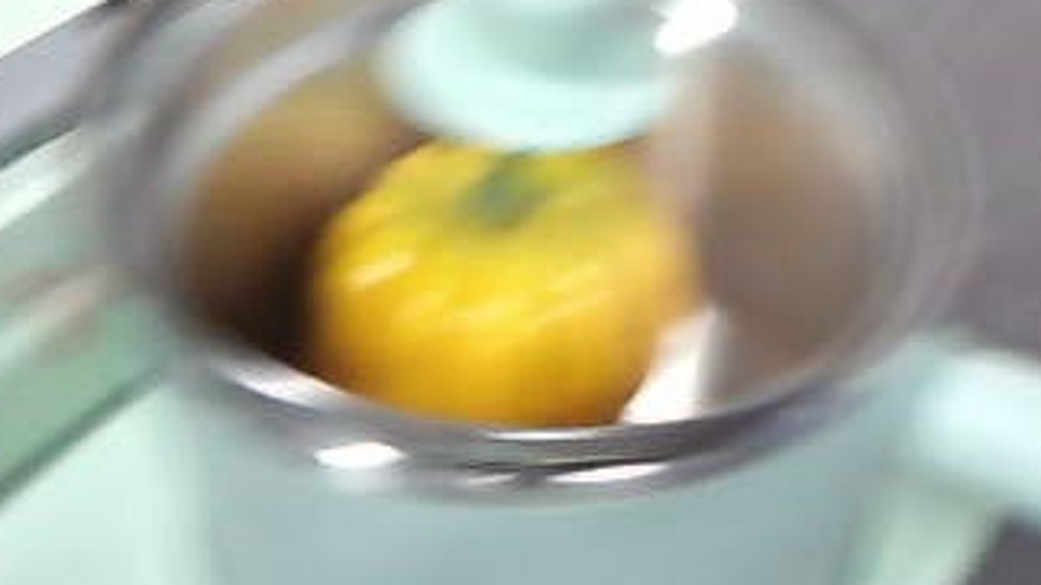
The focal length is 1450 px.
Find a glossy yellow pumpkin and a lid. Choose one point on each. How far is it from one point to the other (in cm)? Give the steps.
Glossy yellow pumpkin: at (493, 286), depth: about 30.2 cm
Lid: at (363, 114), depth: about 32.6 cm
Difference across the image: about 5.1 cm
Depth difference = 32.6 - 30.2 = 2.4 cm
Straight-line distance = sqrt(difference across the image^2 + depth difference^2) = sqrt(5.1^2 + 2.4^2) = 5.6 cm
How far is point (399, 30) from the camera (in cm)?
32.2
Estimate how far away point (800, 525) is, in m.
0.261
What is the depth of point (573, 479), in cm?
22.3
